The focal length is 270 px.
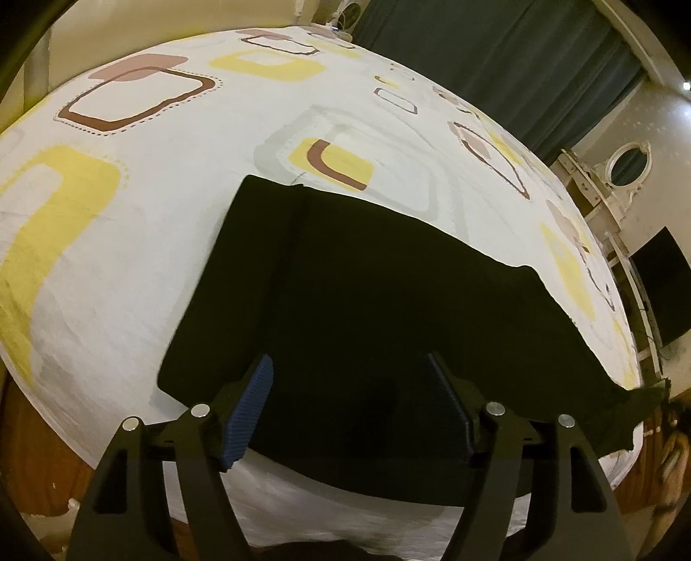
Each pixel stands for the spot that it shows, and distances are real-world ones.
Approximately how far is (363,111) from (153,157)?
1.124 ft

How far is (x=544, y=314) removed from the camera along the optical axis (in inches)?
9.53

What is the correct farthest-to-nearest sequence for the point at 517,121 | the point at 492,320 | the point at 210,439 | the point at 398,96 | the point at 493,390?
the point at 517,121 > the point at 398,96 > the point at 492,320 > the point at 493,390 > the point at 210,439

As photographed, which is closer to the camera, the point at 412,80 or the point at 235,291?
the point at 235,291

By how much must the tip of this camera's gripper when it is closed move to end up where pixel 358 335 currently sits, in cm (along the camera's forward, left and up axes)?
(2.4, -0.6, 0.7)

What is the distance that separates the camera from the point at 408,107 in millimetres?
498

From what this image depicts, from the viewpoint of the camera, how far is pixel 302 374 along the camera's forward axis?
0.134 metres

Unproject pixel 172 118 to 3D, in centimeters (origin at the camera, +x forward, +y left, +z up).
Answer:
(20.6, 20.2, 19.6)

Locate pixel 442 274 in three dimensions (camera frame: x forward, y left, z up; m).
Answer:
(0.201, -0.074, 0.012)

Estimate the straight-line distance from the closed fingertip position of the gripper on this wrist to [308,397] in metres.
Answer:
0.030

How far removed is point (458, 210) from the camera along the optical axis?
0.309m

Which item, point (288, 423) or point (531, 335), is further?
point (531, 335)

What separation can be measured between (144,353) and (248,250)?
90 millimetres

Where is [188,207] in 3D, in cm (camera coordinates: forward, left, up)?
(16.4, 11.8, 6.0)

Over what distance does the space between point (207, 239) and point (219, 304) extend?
53 millimetres

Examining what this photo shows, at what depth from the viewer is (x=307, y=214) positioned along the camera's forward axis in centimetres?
18.0

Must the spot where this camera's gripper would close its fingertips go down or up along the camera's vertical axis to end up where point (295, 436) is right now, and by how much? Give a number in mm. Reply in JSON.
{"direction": "down", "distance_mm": 39}

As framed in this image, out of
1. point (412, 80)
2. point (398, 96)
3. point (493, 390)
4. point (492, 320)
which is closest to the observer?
point (493, 390)

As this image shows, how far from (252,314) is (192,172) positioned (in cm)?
14.4

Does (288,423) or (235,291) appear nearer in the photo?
(288,423)

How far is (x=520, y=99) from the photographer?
188.1 cm

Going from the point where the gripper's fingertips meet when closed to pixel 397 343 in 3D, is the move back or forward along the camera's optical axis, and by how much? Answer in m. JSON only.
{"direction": "forward", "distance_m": 0.030}

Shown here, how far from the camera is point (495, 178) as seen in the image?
469mm

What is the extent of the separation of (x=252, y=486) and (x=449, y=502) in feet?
0.372

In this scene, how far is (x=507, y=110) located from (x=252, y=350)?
3322 millimetres

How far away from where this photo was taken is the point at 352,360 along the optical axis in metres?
0.146

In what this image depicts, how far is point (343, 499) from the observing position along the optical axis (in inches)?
4.39
